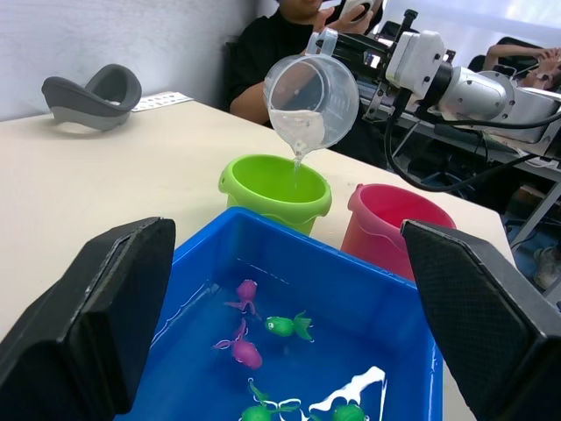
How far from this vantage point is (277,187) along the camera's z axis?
429 millimetres

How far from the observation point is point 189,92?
2.826ft

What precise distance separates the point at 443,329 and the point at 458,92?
335mm

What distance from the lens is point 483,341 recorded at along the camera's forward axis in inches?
2.50

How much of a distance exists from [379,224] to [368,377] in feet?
0.41

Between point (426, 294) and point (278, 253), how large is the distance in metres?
0.24

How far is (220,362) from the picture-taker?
0.839 ft

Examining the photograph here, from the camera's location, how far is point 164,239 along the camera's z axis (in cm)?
8.9

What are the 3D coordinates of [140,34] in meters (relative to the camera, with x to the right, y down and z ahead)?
(-0.289, -0.366, 0.716)

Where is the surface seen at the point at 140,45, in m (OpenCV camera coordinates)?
(-0.293, -0.348, 0.724)

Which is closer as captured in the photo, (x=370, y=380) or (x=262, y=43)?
(x=370, y=380)

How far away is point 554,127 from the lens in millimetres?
332

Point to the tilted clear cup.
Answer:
[312, 99]

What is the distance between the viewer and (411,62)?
0.32 m

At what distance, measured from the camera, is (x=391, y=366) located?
11.12 inches

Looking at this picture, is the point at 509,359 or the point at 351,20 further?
the point at 351,20

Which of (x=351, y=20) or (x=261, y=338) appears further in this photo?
(x=351, y=20)

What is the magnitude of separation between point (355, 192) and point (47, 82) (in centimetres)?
45.8
